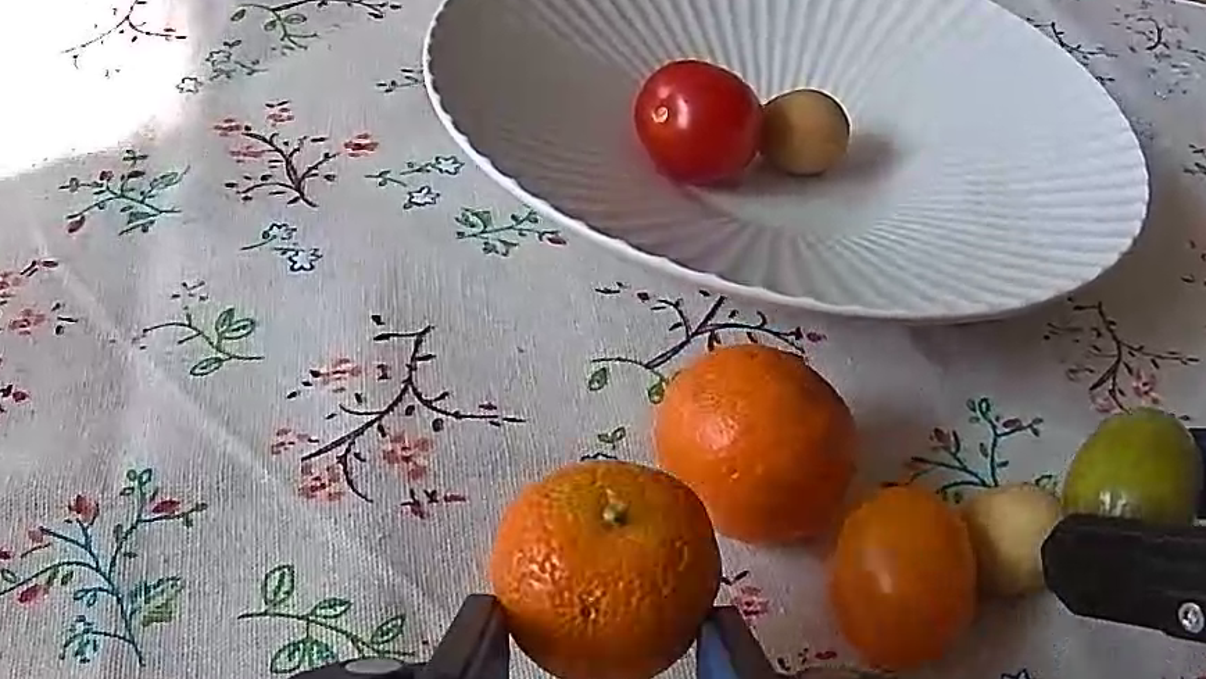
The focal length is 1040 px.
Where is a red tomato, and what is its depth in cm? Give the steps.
Position in the image: (697, 117)
Opposite edges: (636, 122), (761, 122)
Span in the image = 761 - 636 = 125 px
Real span ≈ 3.5 cm
Distance = focal length × real span / span in the image = 1040 × 3.5 / 125 = 29.1 cm
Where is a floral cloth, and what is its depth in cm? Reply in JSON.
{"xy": [103, 331], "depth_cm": 24.2}
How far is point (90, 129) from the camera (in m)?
0.30
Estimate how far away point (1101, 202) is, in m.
0.26
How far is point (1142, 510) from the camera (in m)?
0.16
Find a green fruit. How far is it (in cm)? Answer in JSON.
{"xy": [1135, 468], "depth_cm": 16.8}
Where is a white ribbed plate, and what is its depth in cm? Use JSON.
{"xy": [990, 186], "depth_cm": 28.7}
